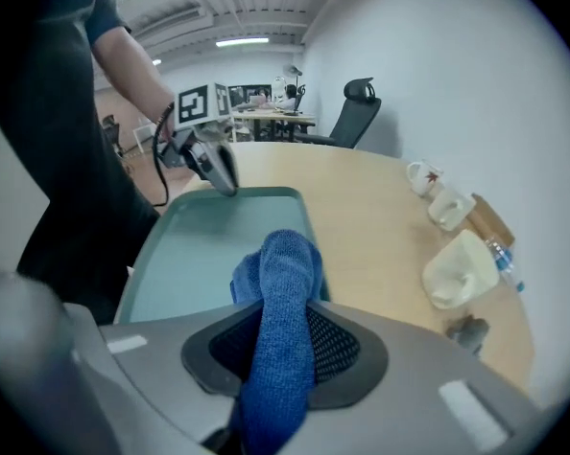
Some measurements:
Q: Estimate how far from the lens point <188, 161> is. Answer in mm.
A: About 210 mm
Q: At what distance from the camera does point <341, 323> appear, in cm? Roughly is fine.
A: About 6 cm
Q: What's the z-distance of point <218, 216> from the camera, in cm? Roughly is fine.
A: About 23 cm
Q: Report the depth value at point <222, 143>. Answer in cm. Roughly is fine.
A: About 23 cm
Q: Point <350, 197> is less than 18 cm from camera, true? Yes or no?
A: No
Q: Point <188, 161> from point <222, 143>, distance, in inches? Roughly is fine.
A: About 3 in
